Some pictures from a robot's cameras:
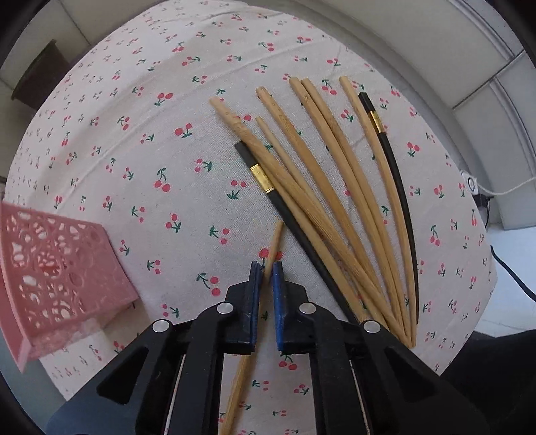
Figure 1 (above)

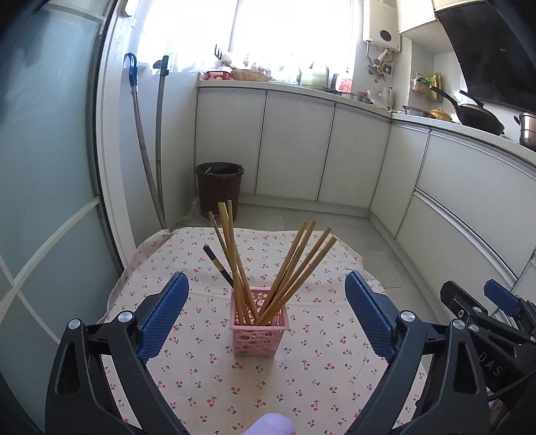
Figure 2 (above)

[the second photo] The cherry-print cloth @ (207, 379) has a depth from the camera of 23.3 cm.
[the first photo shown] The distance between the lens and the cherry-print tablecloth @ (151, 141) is 13.0 cm.
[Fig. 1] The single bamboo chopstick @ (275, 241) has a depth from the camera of 12.2 cm.
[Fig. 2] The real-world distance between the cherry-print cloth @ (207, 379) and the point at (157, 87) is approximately 87.7 cm.
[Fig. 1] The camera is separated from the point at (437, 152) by 13.7 cm.
